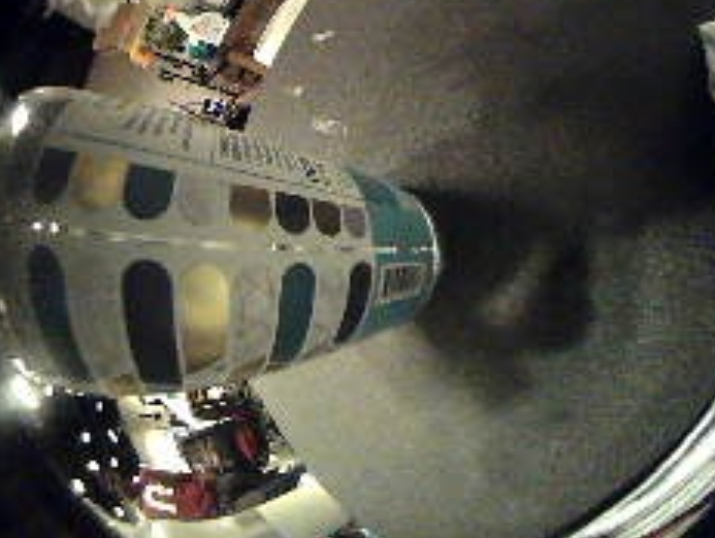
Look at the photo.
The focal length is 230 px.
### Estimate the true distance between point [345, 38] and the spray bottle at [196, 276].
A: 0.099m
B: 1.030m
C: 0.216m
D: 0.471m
C

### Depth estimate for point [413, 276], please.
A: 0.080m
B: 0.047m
A

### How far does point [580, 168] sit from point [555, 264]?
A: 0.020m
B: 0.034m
B

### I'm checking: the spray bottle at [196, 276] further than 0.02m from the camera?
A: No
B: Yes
B

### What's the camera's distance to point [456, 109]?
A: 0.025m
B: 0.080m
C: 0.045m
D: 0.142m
B

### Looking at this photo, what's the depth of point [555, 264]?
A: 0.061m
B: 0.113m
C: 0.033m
A

